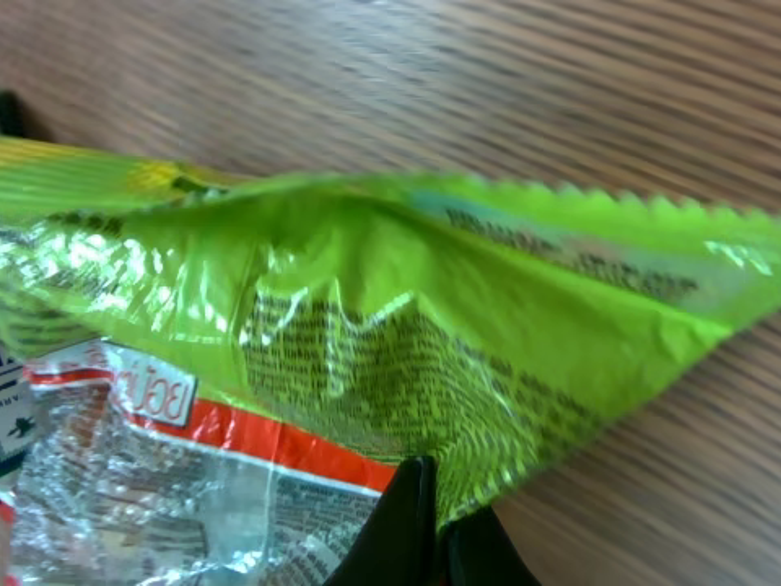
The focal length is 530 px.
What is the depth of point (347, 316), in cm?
8.1
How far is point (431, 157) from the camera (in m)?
0.094
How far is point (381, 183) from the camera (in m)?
0.092
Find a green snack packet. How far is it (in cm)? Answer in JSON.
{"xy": [448, 316], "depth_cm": 7.9}
